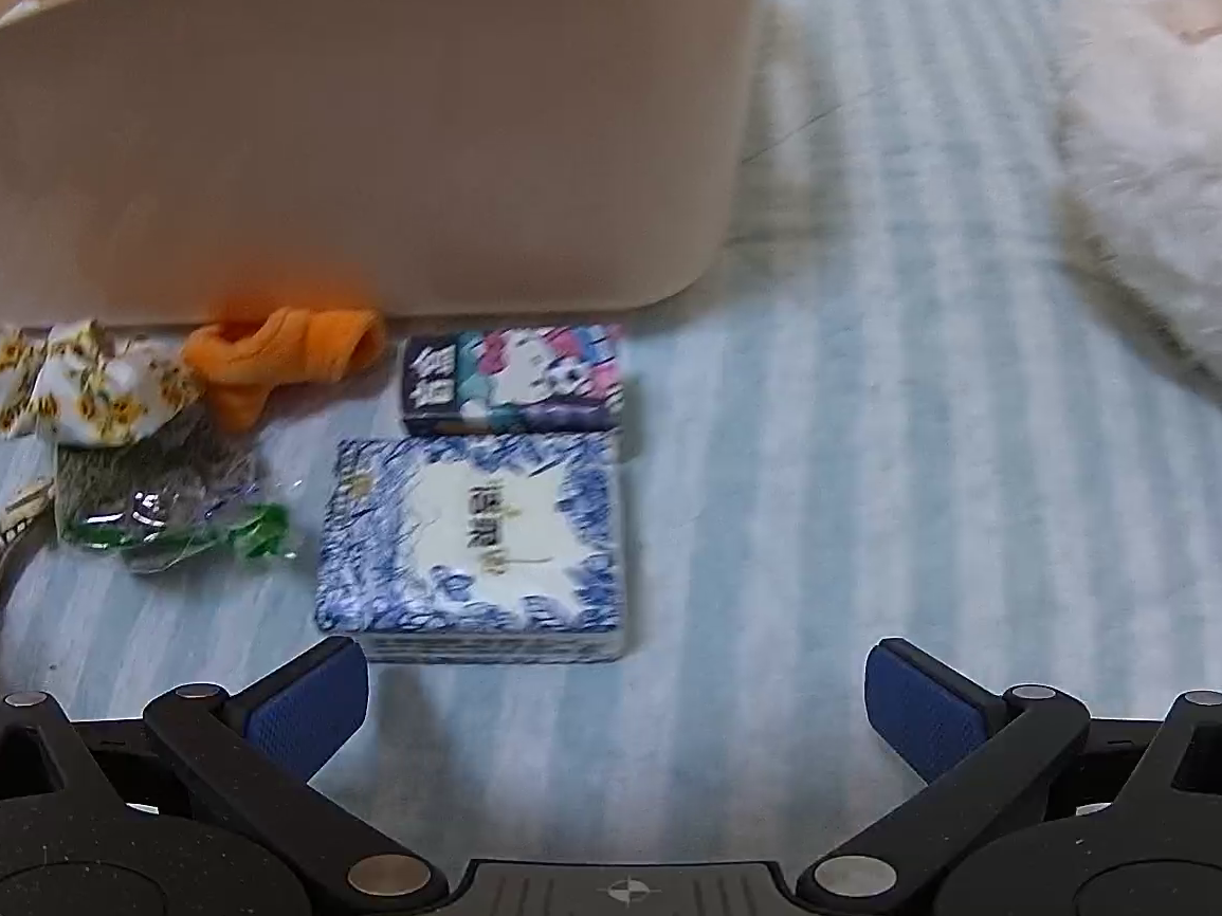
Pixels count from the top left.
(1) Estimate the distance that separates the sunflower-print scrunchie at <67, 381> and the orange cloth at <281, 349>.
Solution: about 2.2 inches
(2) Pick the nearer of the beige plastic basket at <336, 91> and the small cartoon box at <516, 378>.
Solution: the beige plastic basket
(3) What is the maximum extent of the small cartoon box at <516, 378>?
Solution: about 2.0 inches
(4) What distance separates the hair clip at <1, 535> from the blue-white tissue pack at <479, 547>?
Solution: about 5.7 inches
